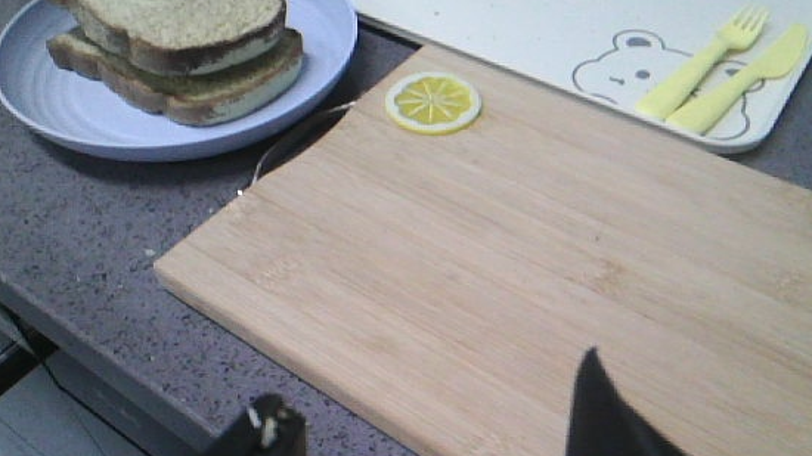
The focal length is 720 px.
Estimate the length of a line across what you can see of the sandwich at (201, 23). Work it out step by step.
Physical span ≈ 15.9 cm
Edges: (52, 56), (285, 5)
Span in the image = √((285 − 52)² + (56 − 5)²) = 239 px
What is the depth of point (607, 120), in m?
0.433
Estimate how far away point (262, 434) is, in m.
0.097
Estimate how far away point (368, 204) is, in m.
0.384
